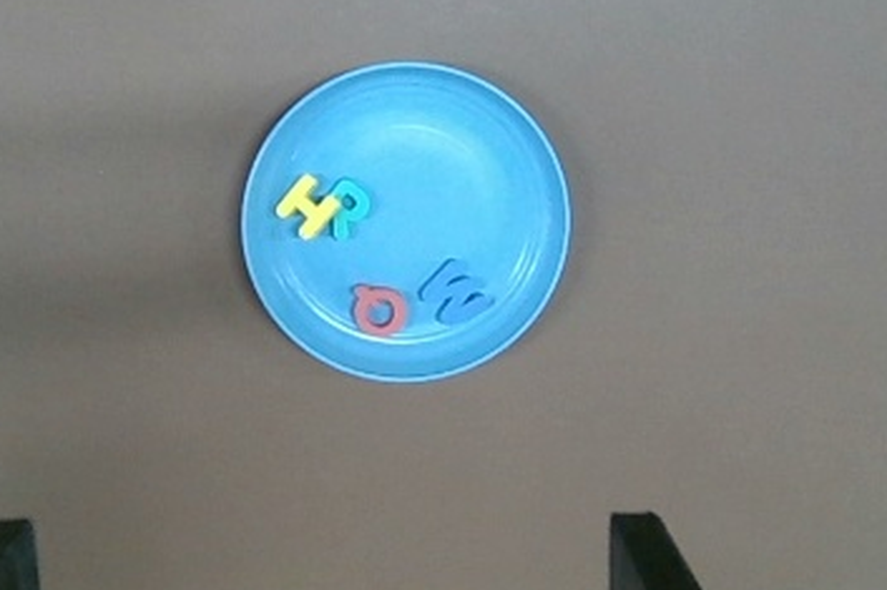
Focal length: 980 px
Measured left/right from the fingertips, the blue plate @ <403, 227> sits 0.023 metres right.
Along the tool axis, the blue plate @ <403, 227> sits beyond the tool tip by 0.441 metres.
